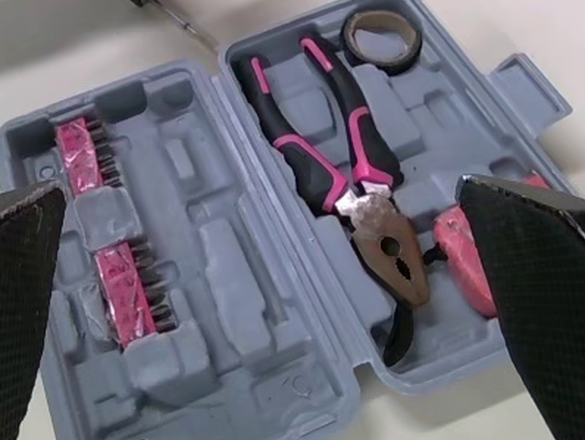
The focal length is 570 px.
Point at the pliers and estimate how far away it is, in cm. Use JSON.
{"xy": [381, 231], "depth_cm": 25.6}
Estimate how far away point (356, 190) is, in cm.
27.6
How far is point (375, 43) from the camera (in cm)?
32.3
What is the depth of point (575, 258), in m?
0.071
